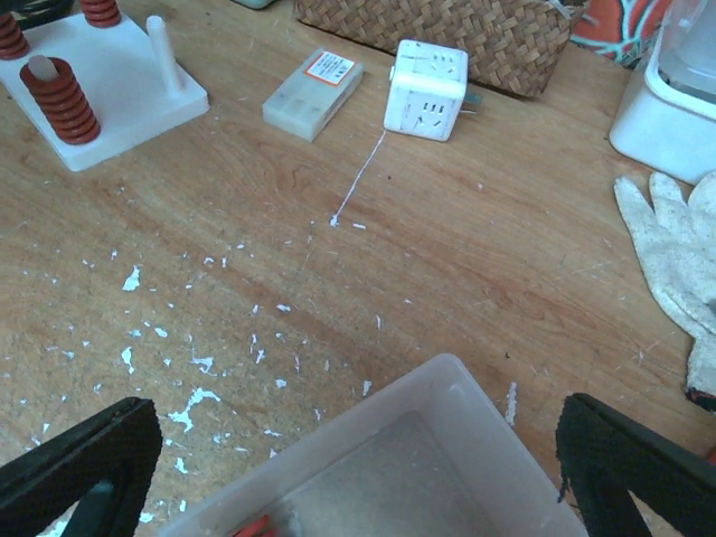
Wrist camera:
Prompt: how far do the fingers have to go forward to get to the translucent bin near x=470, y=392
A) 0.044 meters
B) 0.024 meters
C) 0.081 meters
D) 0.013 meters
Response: C) 0.081 meters

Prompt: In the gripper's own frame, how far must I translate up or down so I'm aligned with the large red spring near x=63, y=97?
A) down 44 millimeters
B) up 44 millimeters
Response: B) up 44 millimeters

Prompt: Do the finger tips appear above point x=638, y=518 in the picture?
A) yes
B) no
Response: A) yes

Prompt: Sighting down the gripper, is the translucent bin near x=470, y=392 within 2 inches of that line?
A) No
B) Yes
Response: A) No

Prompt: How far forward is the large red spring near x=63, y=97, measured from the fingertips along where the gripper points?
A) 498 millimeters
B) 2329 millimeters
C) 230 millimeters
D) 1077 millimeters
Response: C) 230 millimeters

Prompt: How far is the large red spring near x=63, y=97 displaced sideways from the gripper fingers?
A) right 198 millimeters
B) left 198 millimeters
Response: B) left 198 millimeters

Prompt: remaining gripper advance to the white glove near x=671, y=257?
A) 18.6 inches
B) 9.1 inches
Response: B) 9.1 inches

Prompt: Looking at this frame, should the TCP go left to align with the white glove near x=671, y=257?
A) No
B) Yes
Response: A) No

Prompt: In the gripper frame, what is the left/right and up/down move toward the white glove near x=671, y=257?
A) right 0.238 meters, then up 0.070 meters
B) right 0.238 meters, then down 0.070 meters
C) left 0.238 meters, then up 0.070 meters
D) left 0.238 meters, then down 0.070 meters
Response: B) right 0.238 meters, then down 0.070 meters

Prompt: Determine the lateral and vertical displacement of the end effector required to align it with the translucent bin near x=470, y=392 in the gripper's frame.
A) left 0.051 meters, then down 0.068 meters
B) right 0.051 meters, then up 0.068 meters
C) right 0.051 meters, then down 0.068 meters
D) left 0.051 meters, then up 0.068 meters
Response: C) right 0.051 meters, then down 0.068 meters

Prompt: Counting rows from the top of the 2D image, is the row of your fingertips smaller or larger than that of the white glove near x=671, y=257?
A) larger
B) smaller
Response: A) larger

